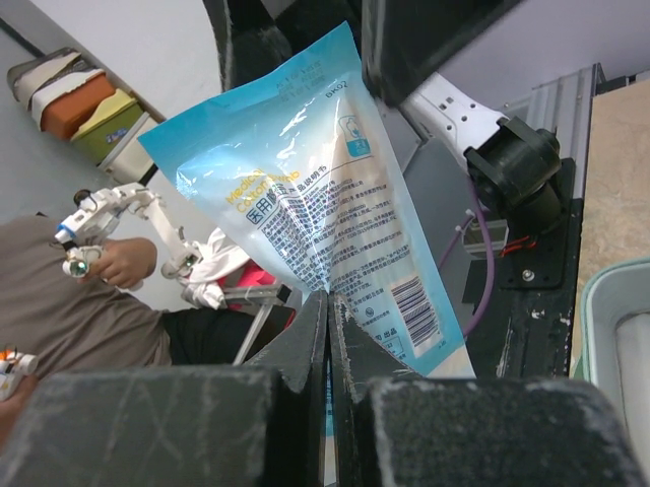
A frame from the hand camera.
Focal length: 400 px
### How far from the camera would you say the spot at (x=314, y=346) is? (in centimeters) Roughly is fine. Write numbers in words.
nine centimetres

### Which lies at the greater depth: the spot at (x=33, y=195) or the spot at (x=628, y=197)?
the spot at (x=33, y=195)

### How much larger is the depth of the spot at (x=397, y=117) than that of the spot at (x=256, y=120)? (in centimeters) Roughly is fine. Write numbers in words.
sixty-three centimetres

